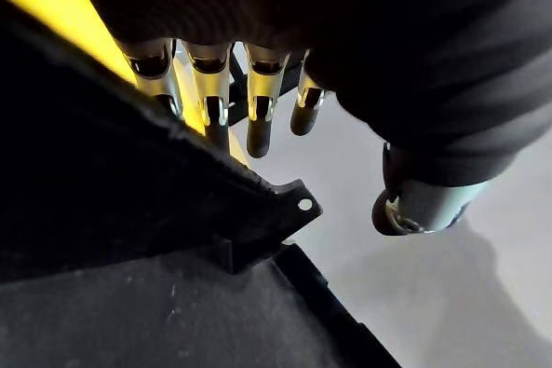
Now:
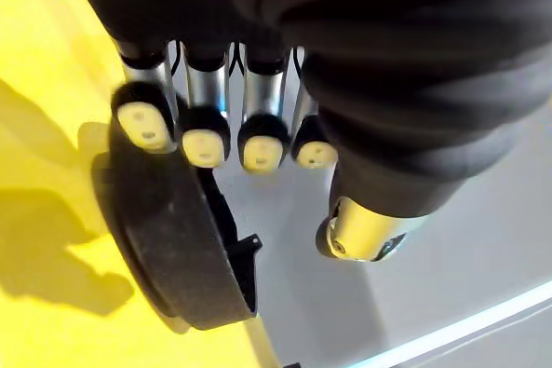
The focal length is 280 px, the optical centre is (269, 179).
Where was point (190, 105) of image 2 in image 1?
moved
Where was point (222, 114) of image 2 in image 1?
moved
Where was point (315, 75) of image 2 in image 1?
on the gripper
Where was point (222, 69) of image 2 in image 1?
moved
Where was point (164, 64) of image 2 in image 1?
moved
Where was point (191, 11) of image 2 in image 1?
on the gripper
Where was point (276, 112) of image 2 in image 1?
moved
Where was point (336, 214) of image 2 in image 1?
on the gripper
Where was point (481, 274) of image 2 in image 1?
out of view
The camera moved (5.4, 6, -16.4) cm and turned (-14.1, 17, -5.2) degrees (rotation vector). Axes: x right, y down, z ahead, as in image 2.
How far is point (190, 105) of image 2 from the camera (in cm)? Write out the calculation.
Same point in image 1: it moved, so can't triangulate
Depth by eye ≈ 12.3 cm
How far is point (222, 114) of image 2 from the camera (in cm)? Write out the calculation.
Same point in image 1: it moved, so can't triangulate
Depth by eye ≈ 12.8 cm
